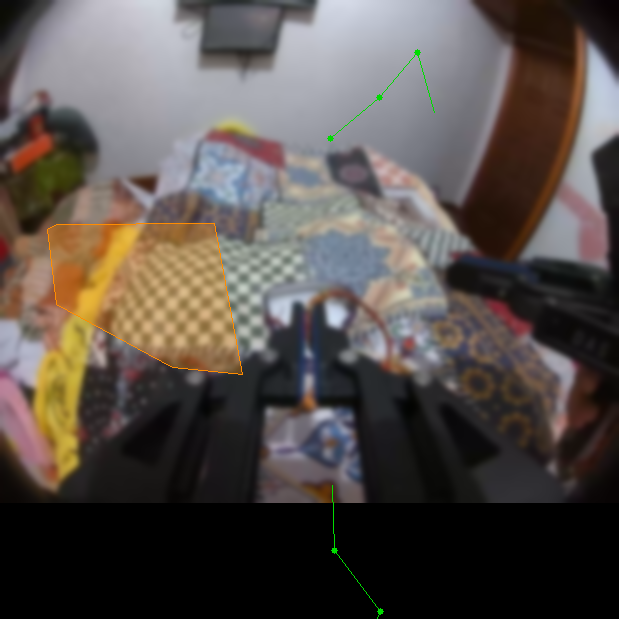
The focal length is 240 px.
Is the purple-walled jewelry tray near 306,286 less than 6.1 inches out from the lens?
Nope
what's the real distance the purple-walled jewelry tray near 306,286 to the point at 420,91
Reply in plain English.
The distance separating the purple-walled jewelry tray near 306,286 and the point at 420,91 is roughly 65.8 inches.
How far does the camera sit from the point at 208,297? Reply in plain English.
The point at 208,297 sits 9.8 inches from the camera.
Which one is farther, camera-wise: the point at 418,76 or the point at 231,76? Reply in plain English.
As for the point at 418,76 and the point at 231,76, the farther away is the point at 418,76.
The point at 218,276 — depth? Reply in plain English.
The camera is separated from the point at 218,276 by 11.0 inches.
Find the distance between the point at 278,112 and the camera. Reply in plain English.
The point at 278,112 sits 46.9 inches from the camera.
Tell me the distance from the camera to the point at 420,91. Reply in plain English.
The point at 420,91 appears at a camera distance of 48.8 inches.
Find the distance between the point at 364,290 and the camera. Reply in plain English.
The image puts the point at 364,290 at a depth of 11.8 inches.
